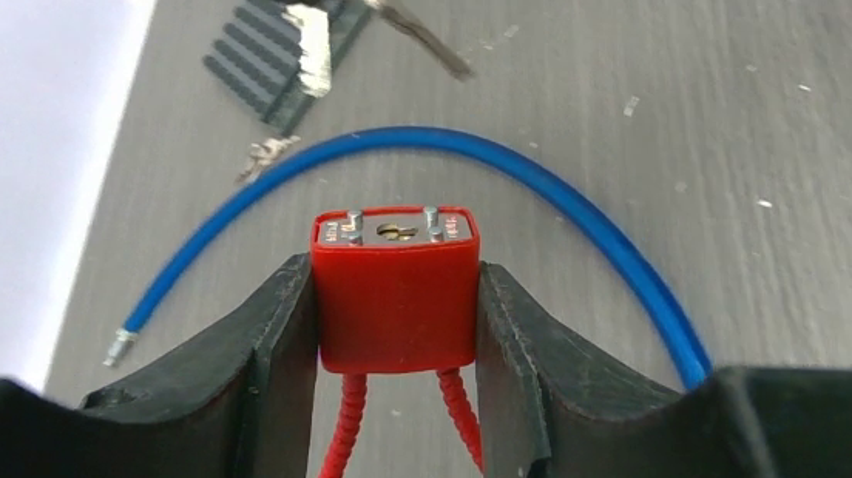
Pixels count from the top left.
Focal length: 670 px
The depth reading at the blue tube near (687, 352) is 9.4 inches.
